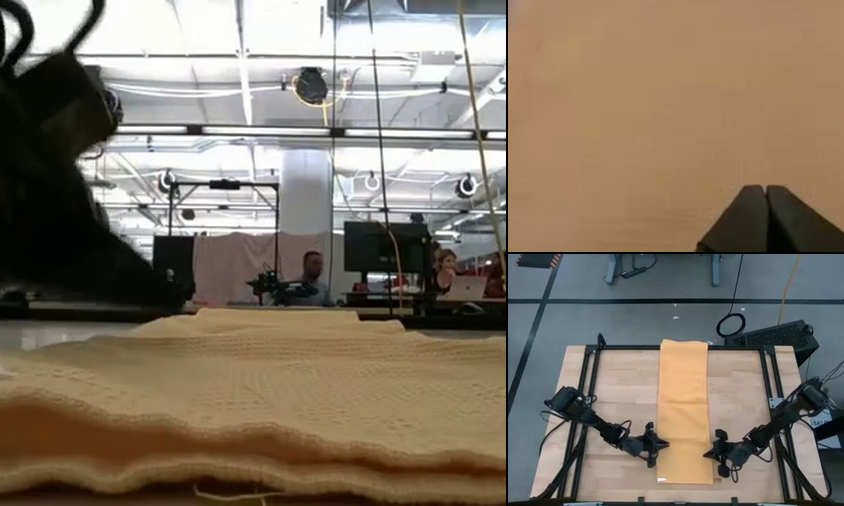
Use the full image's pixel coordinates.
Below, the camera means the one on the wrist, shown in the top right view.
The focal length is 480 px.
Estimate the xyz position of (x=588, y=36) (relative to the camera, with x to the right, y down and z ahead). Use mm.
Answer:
(-36, -38, 205)

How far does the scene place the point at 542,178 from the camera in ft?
0.55

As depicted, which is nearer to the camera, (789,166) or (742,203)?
(742,203)

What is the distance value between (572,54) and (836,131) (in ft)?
0.37

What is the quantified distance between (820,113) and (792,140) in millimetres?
13

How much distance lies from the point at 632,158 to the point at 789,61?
6.3 centimetres

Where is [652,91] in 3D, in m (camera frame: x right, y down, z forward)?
(-0.008, -0.013, 0.175)

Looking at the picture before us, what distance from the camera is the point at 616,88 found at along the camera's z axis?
0.18 meters

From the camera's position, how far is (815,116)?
14.8cm

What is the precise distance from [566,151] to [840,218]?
95mm

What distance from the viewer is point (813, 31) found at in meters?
0.17

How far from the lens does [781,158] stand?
0.14m

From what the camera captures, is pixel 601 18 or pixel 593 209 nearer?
pixel 593 209

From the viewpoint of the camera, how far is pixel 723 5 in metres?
0.19

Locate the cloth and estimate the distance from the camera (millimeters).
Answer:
[736,28], 181 millimeters

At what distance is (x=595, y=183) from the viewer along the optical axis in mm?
159

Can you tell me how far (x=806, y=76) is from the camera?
158 millimetres

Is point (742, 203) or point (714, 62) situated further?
point (714, 62)
